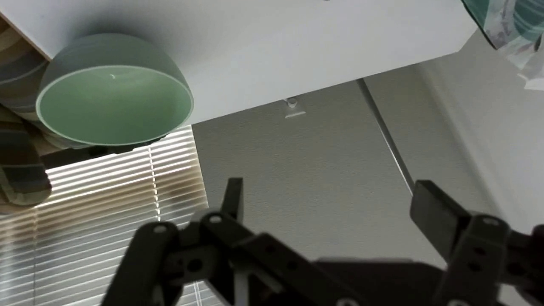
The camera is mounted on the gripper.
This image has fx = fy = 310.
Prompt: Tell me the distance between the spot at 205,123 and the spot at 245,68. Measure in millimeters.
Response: roughly 612 millimeters

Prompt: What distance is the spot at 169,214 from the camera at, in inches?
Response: roughly 39.7 inches

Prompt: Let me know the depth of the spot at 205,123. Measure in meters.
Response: roughly 1.037 meters

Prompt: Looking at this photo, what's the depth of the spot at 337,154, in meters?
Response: roughly 1.008 meters

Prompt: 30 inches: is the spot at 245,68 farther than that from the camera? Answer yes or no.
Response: no

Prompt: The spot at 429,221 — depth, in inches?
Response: roughly 5.7 inches

